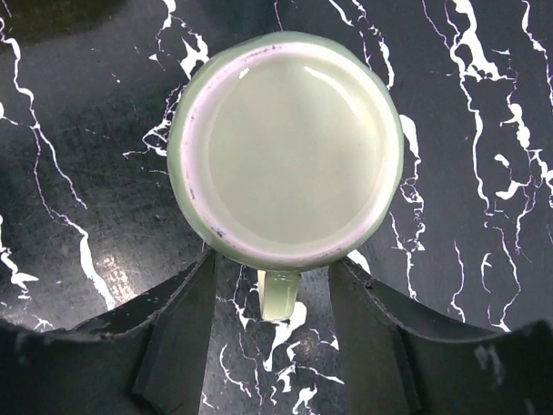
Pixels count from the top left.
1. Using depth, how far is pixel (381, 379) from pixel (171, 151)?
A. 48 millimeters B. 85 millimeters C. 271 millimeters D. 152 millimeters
B. 85 millimeters
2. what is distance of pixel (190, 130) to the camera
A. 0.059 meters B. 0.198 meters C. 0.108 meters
C. 0.108 meters
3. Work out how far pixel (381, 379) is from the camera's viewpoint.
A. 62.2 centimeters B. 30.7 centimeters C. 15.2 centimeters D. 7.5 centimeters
D. 7.5 centimeters
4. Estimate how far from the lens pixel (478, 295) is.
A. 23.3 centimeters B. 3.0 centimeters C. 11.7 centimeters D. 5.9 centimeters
A. 23.3 centimeters
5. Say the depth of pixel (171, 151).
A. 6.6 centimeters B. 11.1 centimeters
B. 11.1 centimeters
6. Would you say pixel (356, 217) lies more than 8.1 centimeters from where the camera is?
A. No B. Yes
B. Yes
